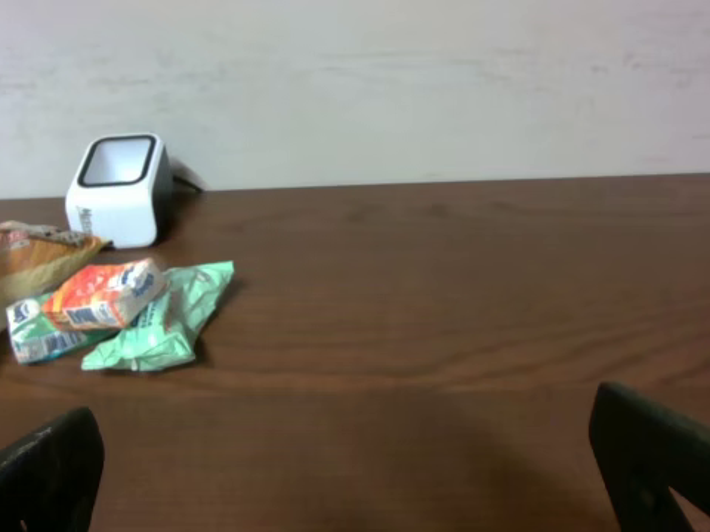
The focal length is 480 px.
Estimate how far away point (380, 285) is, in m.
0.417
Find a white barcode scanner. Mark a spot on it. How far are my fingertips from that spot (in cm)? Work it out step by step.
Where the fingertips would meet: at (331, 440), depth ≈ 9.5 cm
White barcode scanner: at (119, 201), depth ≈ 46.9 cm
Ahead = object depth − fingertip depth = 46.9 − 9.5 = 37.4 cm
Right of the fingertips ≈ -20.9 cm
Down from the fingertips ≈ -9.6 cm
Straight-line distance = √(ahead² + right² + down²) = √(37.4² + (-20.9)² + (-9.6)²) = 43.9 cm
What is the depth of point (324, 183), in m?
0.609
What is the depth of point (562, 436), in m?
0.276
